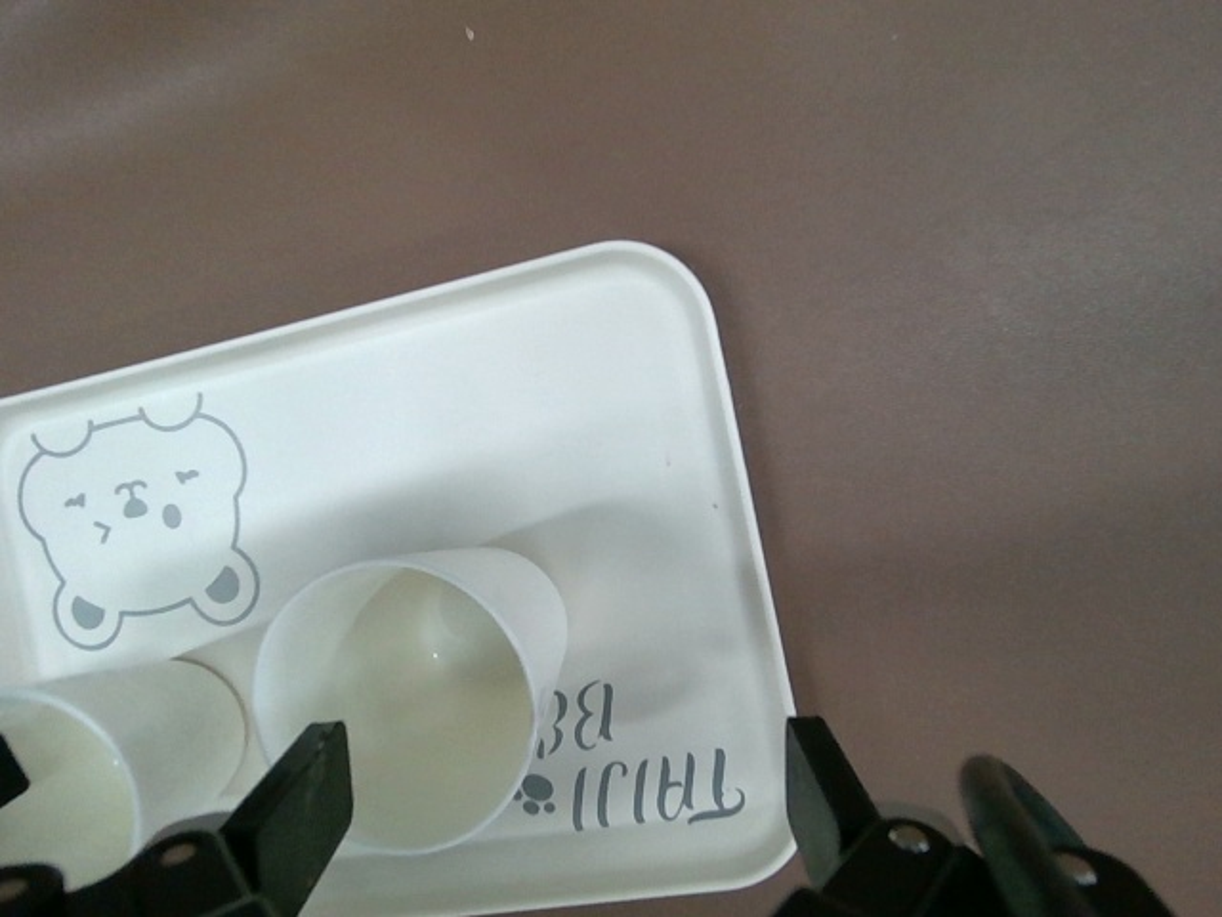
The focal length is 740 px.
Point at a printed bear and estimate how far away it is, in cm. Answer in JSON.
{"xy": [128, 511], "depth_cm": 29.2}
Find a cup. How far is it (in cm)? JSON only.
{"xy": [430, 650], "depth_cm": 27.0}
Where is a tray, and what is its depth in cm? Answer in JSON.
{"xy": [537, 409], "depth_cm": 26.2}
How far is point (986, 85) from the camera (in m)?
0.237
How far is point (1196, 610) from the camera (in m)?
0.233
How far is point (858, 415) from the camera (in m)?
0.247
